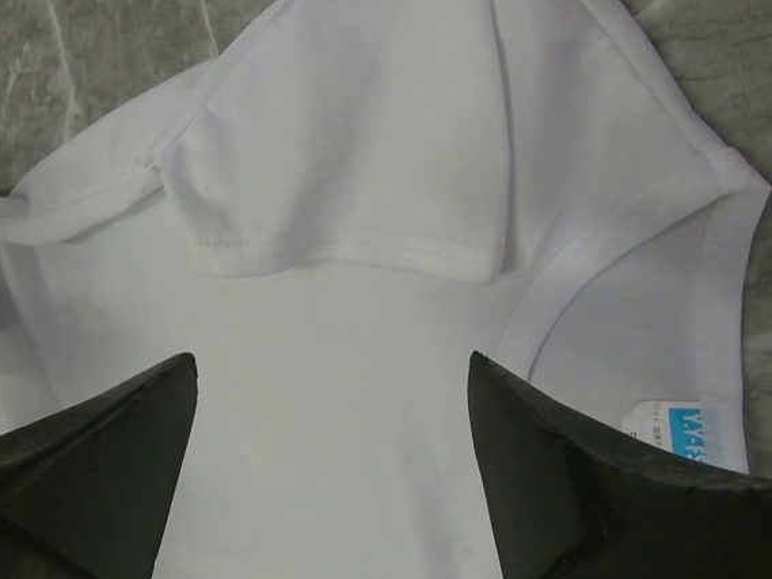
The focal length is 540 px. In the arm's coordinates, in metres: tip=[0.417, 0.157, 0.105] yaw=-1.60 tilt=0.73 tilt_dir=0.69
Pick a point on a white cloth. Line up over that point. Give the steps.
White cloth: pixel (441, 170)
Where the gripper would land: (447, 281)
Gap right in the image ≈ -0.004 m
Gap up in the image ≈ 0.045 m
Image right, in the arm's axes = (cos(yaw), sin(yaw)) = (cos(-1.60), sin(-1.60)) = (-0.029, -1.000)
Image up, in the arm's axes = (-sin(yaw), cos(yaw)) = (1.000, -0.029)
Move = gap right × image right + gap up × image up = -0.004 × (-0.029, -1.000) + 0.045 × (1.000, -0.029) = (0.045, 0.003) m
New position = tip + move = (0.417, 0.157) + (0.045, 0.003) = (0.462, 0.160) m
Distance to move = √(0.045² + 0.003²) = 0.045 m
Lined up already (within 0.02 m)? 0.045 ≥ 0.02, so no
